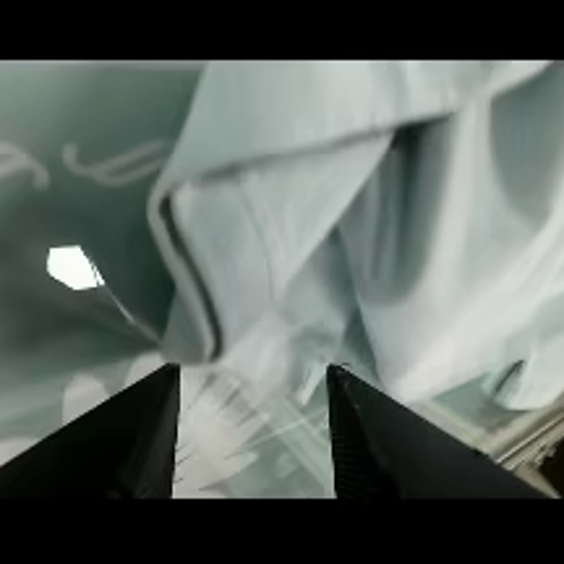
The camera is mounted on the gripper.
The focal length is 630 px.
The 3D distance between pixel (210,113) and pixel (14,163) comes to 4.3 centimeters.
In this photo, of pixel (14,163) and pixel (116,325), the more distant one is pixel (116,325).
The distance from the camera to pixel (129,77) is 12.4 centimeters.
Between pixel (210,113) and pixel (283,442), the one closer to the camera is pixel (210,113).
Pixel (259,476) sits 26.1 centimeters from the camera.
